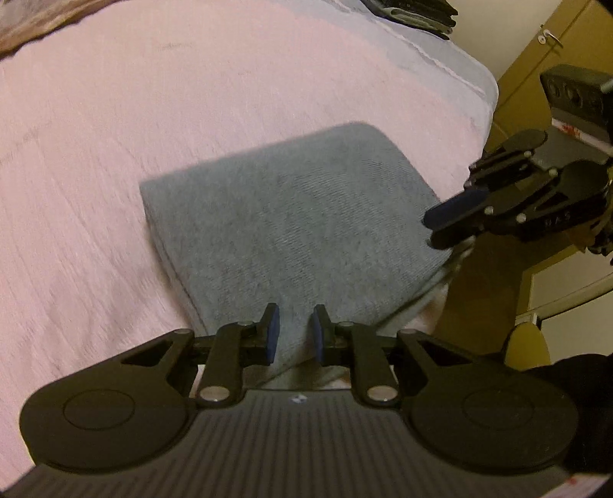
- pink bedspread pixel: (115, 153)
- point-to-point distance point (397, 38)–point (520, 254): 133.2 cm
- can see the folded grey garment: yes
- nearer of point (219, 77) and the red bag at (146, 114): red bag not found
